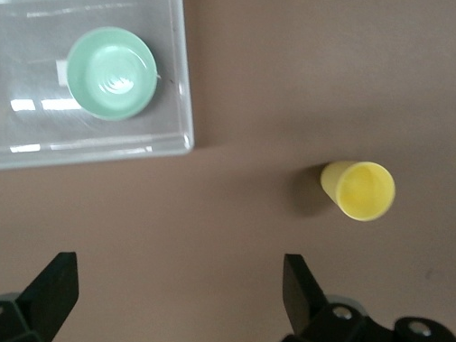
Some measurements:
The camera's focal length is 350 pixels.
- teleop check: sideways distance from claw to the mint-green bowl at (112, 70)?
A. left: 11.9 centimeters
B. right: 11.9 centimeters
- A. left: 11.9 centimeters
- Fingertips to the yellow cup at (360, 188), what's the distance?
A. 8.9 centimeters
B. 40.9 centimeters
C. 19.1 centimeters
D. 87.5 centimeters
- B. 40.9 centimeters
- How far forward must the end effector still travel before its fingertips draw even with the mint-green bowl at (112, 70)?
A. 51.4 centimeters
B. 35.0 centimeters
- B. 35.0 centimeters
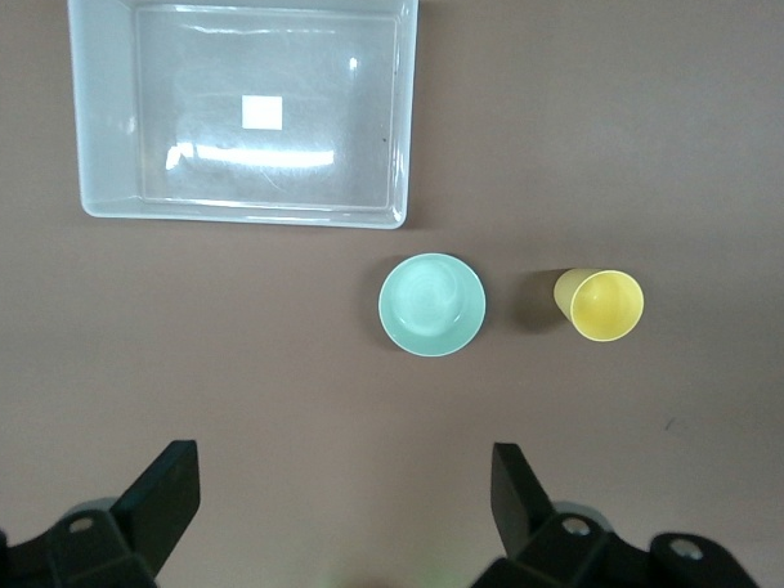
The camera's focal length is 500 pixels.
- teleop check: sideways distance from claw to the mint-green bowl at (433, 299)?
A. right: 7.8 centimeters
B. left: 7.8 centimeters
- A. right: 7.8 centimeters
- How far forward must the end effector still travel before its fingertips draw even with the mint-green bowl at (433, 299)?
A. 44.3 centimeters
B. 22.1 centimeters
- A. 44.3 centimeters
